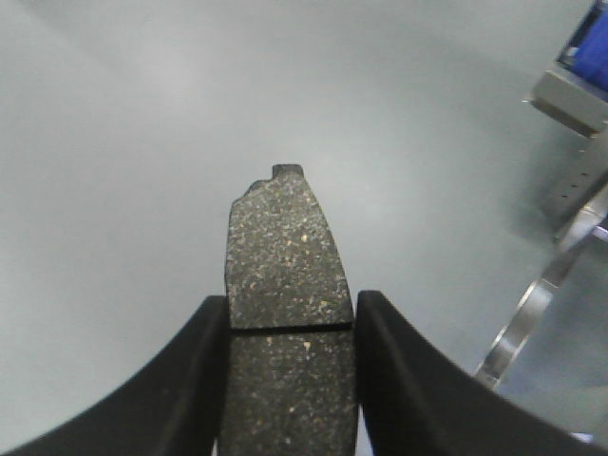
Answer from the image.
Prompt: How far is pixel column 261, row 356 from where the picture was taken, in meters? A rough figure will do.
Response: 0.1 m.

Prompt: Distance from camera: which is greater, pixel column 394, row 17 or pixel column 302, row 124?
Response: Pixel column 394, row 17.

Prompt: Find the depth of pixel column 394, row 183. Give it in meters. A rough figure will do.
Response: 1.2 m.

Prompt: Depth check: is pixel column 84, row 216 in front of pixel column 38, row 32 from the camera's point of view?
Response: Yes.

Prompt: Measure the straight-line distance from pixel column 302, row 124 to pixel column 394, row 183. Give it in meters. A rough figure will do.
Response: 0.3 m.

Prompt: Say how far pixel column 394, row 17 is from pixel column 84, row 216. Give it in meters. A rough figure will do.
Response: 1.1 m.

